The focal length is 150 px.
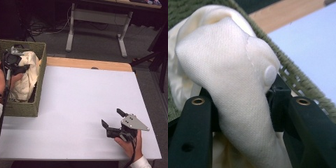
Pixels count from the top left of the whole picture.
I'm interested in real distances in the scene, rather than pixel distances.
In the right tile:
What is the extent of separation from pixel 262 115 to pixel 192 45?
0.055 metres

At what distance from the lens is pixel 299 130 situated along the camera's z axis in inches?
2.75

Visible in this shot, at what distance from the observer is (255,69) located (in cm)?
8.6

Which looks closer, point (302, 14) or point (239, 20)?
point (239, 20)

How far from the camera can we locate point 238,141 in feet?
0.277

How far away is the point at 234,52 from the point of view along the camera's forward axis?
0.082 meters

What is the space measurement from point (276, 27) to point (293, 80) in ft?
0.828

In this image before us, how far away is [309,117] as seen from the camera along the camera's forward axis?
0.070 meters

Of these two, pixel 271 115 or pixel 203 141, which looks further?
pixel 271 115

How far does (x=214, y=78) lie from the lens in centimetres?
7.9

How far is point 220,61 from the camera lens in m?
0.080

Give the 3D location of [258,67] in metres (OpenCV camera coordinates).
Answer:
(0.003, -0.009, 0.088)

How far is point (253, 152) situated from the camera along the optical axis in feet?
0.280

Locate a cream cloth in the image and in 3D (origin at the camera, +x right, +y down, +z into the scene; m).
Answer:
(230,80), at (-0.012, -0.002, 0.081)

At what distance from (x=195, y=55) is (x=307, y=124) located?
0.064m

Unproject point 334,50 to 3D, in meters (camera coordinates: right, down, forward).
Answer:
(0.154, -0.063, 0.310)

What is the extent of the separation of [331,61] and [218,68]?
0.898 feet

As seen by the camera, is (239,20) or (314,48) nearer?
(239,20)
